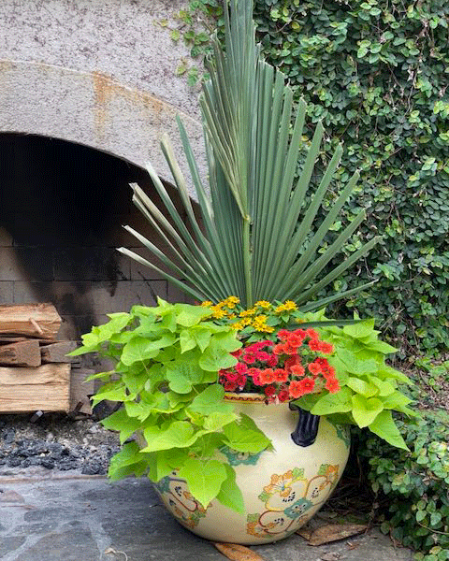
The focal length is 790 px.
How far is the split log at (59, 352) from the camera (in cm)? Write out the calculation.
Edge pixels: (40, 348), (76, 347)
True span ~ 17.4 cm
Span in pixels = sqrt((76 - 40)**2 + (348 - 347)**2) = 36 px
Depth = focal length * true span / span in pixels = 790 * 17.4 / 36 = 381.8 cm
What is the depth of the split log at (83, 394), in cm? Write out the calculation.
Edge pixels: (84, 368), (82, 413)
True span ~ 22.8 cm
Span in pixels = sqrt((84 - 82)**2 + (413 - 368)**2) = 45 px
Depth = focal length * true span / span in pixels = 790 * 22.8 / 45 = 400.3 cm
